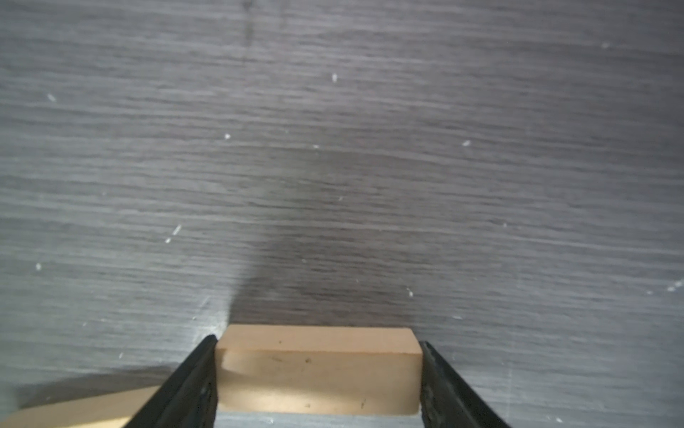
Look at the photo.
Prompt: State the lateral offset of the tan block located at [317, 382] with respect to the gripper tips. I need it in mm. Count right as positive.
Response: -4

